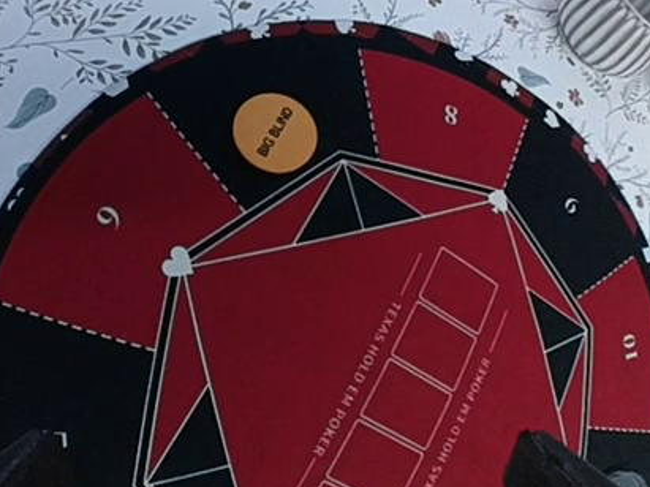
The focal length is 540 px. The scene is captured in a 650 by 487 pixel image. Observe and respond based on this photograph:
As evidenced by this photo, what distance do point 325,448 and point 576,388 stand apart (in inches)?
6.92

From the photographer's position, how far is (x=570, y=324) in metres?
0.334

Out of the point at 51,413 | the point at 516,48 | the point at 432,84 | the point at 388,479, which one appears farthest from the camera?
the point at 516,48

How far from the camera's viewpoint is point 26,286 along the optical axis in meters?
0.238

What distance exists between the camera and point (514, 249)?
33.4 cm

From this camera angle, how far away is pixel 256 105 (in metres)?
0.300

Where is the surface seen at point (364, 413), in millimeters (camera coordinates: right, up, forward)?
(22, -90, 277)

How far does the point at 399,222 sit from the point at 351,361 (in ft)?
0.279

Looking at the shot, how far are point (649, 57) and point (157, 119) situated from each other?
377 mm

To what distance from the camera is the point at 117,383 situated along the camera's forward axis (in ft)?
0.794

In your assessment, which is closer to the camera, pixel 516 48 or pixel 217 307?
pixel 217 307

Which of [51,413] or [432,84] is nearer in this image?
[51,413]

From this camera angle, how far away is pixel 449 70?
354mm

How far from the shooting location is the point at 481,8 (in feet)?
1.265

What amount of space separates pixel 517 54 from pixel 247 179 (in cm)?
24.2

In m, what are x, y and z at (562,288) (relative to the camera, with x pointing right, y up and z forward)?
(0.159, -0.032, 0.339)

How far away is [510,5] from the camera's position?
39.8cm

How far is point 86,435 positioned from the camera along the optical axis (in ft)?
0.758

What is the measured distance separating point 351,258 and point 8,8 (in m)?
0.257

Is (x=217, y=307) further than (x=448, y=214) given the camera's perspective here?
No

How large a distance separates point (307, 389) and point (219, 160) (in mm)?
130

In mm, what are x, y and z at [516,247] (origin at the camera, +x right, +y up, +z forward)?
(123, -4, 334)

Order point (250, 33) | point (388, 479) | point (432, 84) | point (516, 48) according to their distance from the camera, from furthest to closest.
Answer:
point (516, 48), point (432, 84), point (250, 33), point (388, 479)
